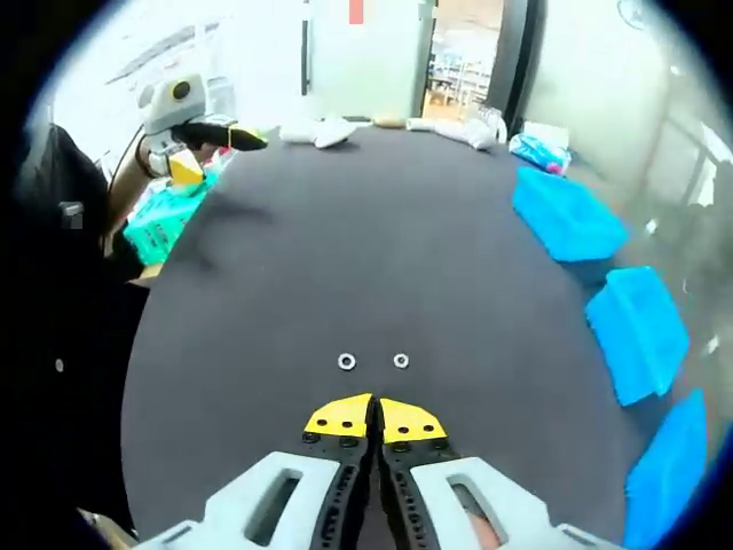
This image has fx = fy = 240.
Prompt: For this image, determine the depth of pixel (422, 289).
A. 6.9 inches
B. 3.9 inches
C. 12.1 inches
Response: A

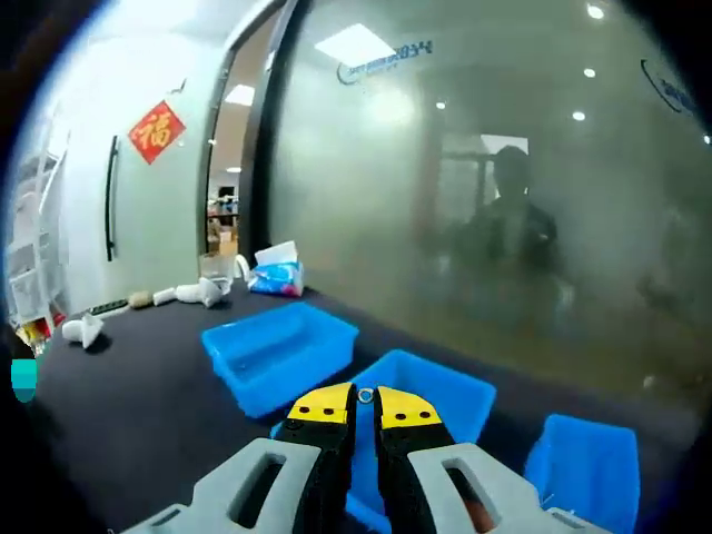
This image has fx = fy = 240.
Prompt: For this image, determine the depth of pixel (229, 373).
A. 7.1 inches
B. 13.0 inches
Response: A

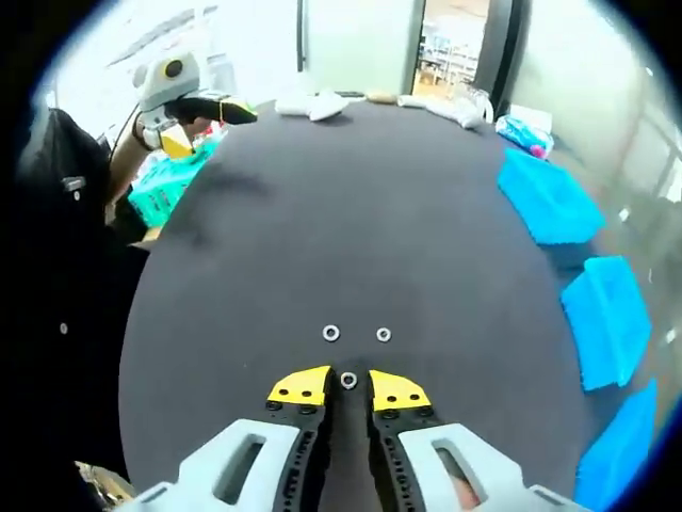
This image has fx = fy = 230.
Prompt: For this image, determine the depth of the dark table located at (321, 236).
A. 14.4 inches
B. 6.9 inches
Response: B

